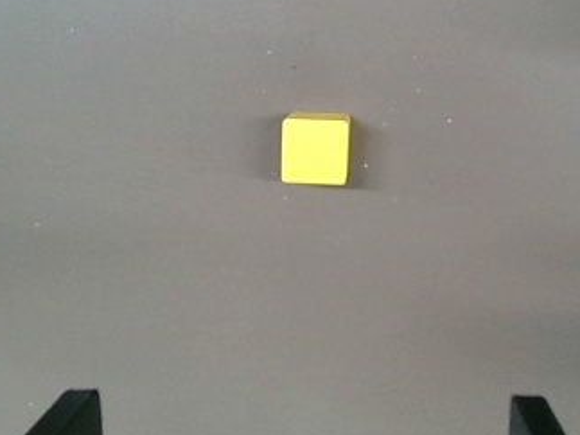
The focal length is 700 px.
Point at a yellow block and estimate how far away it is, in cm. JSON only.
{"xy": [315, 139], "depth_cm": 52.3}
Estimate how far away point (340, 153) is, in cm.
52.5
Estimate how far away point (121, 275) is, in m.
0.602
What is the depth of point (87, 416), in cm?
14.3
